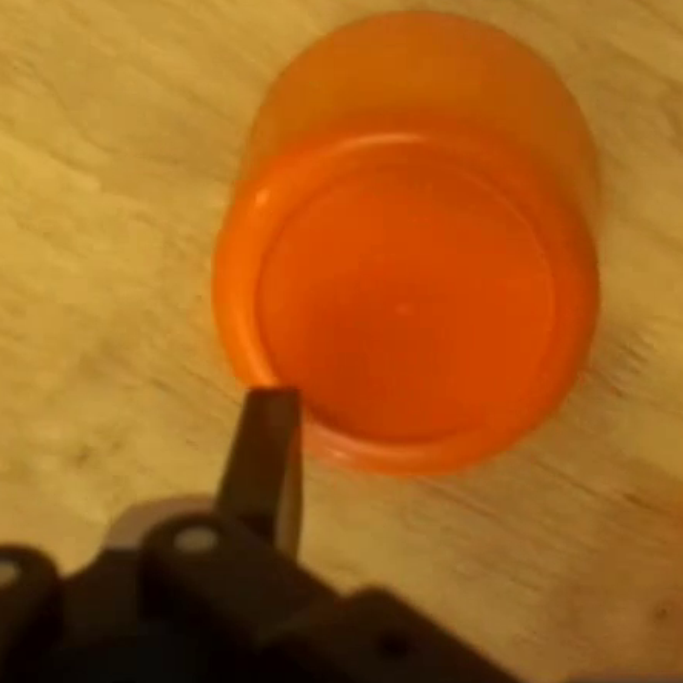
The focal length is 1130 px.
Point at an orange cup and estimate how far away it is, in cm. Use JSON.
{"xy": [406, 293], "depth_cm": 15.8}
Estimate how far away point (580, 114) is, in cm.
23.2
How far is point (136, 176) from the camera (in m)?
0.244
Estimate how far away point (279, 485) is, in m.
0.129
